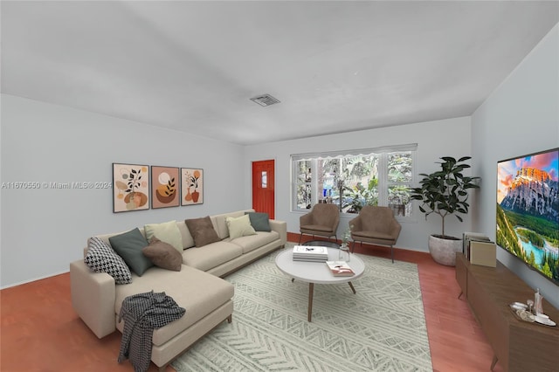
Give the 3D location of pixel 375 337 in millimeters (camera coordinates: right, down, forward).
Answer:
(843, 1336, 1830)

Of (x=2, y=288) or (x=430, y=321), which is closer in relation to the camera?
(x=430, y=321)

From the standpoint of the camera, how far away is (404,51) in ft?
6.07

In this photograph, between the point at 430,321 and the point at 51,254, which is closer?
the point at 430,321

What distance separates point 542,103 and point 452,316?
2.09 metres

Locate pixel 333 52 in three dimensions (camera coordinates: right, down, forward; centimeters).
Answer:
(48, -119, 186)

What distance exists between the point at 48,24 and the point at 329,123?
367 centimetres

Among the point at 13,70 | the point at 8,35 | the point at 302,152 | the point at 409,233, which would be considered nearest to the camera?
the point at 8,35

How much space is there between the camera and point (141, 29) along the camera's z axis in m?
1.57

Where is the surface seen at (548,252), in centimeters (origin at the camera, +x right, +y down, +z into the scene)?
(190, 47, 147)

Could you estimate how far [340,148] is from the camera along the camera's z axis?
482 centimetres

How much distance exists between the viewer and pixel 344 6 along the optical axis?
1377mm

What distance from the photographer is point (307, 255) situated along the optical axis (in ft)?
8.41

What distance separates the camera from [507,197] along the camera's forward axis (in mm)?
2008

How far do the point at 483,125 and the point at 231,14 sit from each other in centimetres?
366

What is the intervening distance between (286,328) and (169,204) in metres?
3.53

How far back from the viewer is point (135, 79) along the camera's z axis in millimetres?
2293

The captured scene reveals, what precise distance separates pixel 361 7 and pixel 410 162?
356 cm

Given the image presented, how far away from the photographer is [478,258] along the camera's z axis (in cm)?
214

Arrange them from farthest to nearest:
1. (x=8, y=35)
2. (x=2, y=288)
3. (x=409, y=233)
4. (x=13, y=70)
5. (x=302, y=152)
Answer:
(x=302, y=152) > (x=409, y=233) > (x=2, y=288) > (x=13, y=70) > (x=8, y=35)

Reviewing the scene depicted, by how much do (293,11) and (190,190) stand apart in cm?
418

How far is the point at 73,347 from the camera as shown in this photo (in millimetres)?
1706
